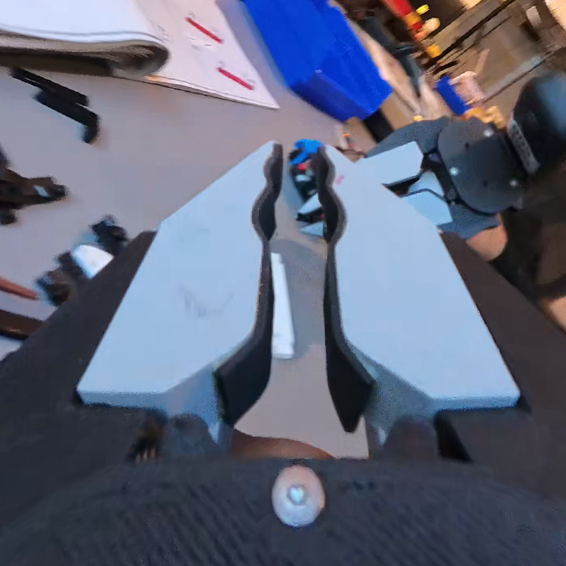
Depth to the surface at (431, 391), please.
0.07 m

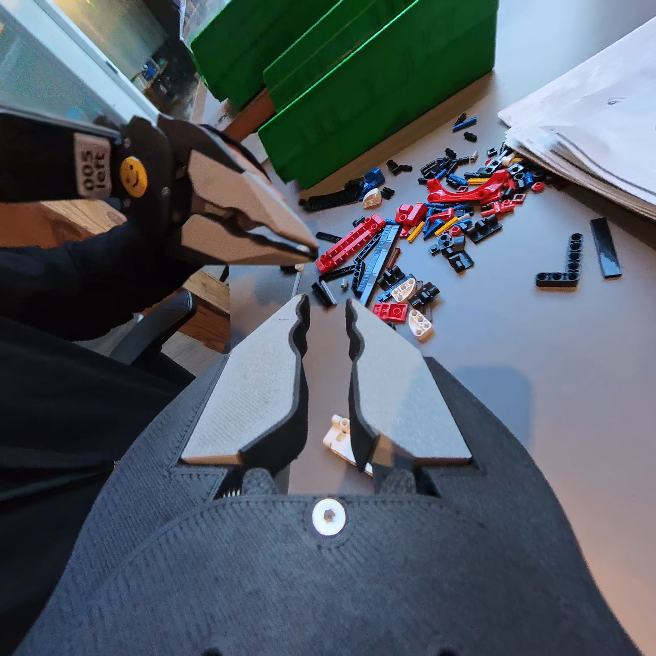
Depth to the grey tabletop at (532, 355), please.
0.18 m

